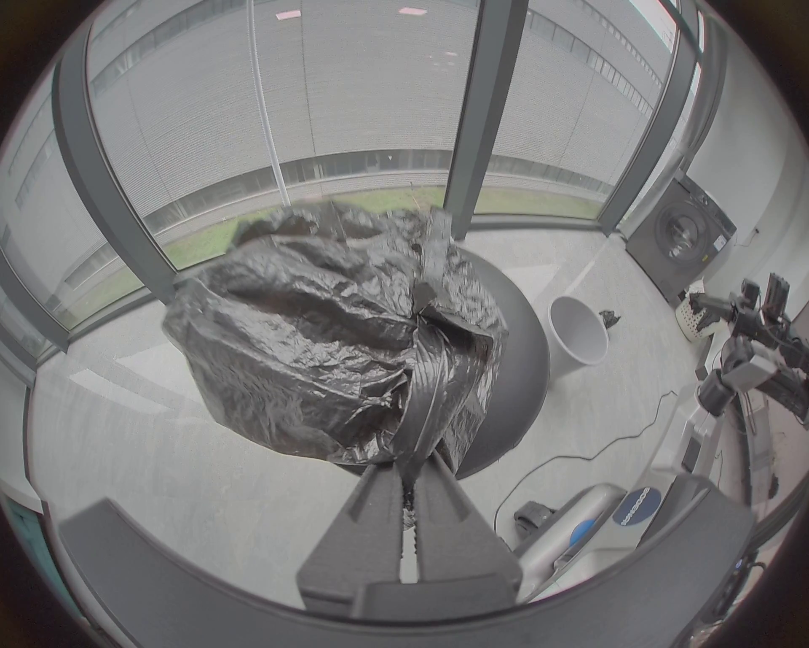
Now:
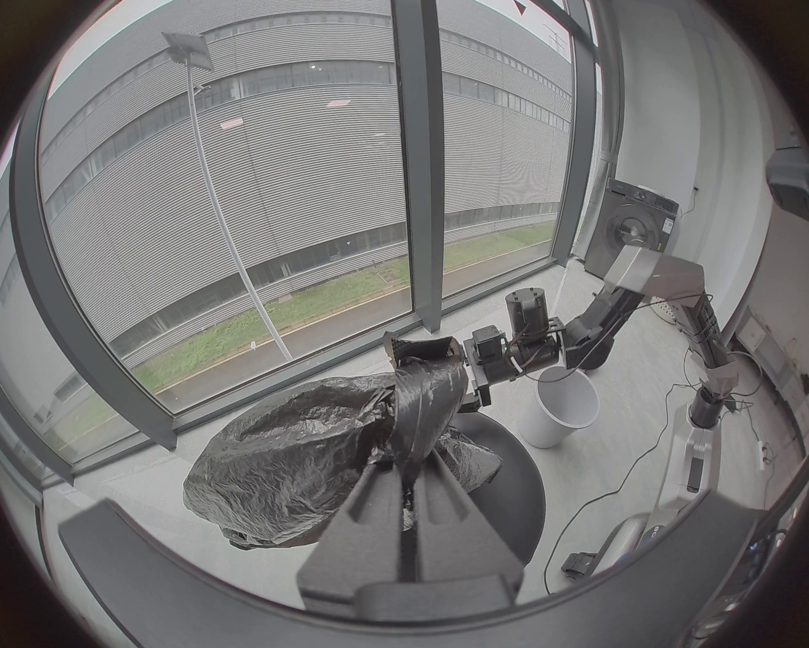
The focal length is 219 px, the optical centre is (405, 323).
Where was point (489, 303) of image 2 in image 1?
[522, 237]
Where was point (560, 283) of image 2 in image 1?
[598, 250]
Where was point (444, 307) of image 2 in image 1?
[473, 222]
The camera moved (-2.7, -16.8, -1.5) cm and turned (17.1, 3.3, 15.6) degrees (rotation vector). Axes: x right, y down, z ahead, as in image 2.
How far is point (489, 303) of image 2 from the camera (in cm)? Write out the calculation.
In image 1: (522, 237)
Lens distortion: too large to triangulate
Estimated depth ≈ 124.2 cm
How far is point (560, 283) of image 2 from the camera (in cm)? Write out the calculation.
In image 1: (598, 250)
Lens distortion: too large to triangulate
Estimated depth ≈ 137.2 cm
